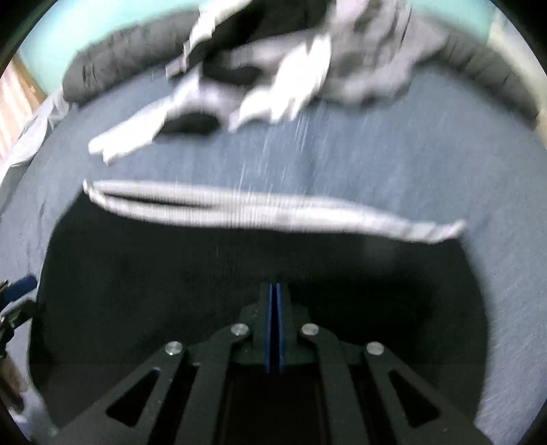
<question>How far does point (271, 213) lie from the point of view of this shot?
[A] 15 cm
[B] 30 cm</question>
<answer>A</answer>
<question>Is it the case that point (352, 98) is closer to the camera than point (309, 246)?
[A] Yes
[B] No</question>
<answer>B</answer>
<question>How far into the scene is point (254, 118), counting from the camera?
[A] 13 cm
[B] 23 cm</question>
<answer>B</answer>
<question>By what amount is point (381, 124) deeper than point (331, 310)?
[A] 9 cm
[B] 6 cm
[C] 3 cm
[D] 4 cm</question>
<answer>A</answer>
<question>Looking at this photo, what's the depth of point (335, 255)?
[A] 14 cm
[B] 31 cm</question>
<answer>A</answer>
